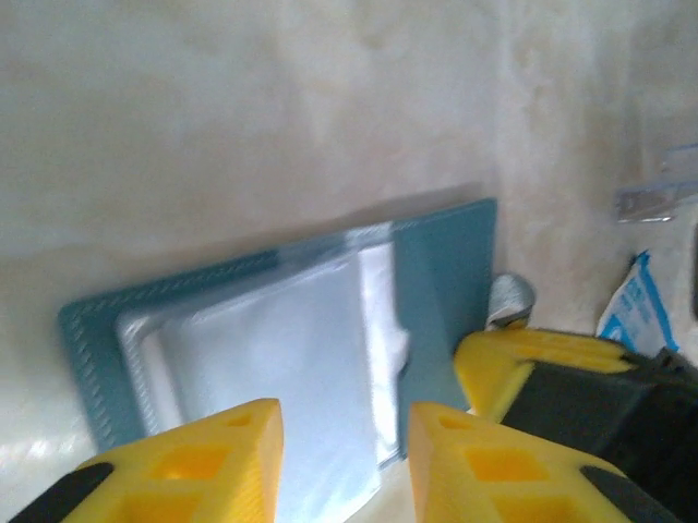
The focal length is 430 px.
From the camera, how far is pixel 19,253? Round it. Spell it out.
nine centimetres
Work out how far pixel 542,26 is from the camera's viewpoint. Round it. Spell it out.
nineteen centimetres
What's the straight distance from pixel 106,315 over to pixel 335,281? Round it. Spell it out.
six centimetres
How far back from the lens is pixel 243,490? Round it. Spell it out.
six centimetres
Can you measure pixel 542,26 to pixel 19,253? Round it. Spell it out.
twenty-two centimetres
Would you say pixel 335,281 or pixel 106,315 is farther from the camera?
pixel 335,281
Of the two, pixel 468,447 and pixel 194,399, which one is farther back?
pixel 194,399
